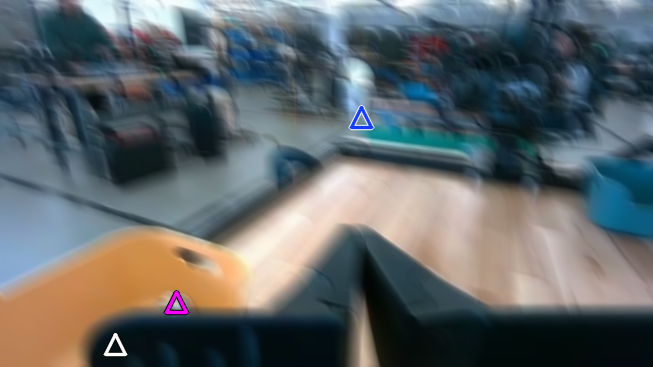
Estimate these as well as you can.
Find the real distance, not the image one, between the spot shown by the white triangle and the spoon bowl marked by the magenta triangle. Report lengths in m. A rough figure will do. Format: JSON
{"answer_m": 0.31}

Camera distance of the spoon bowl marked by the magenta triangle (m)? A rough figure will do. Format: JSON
{"answer_m": 0.30}

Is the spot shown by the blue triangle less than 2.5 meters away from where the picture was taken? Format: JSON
{"answer": false}

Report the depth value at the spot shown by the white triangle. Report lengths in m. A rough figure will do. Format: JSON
{"answer_m": 0.03}

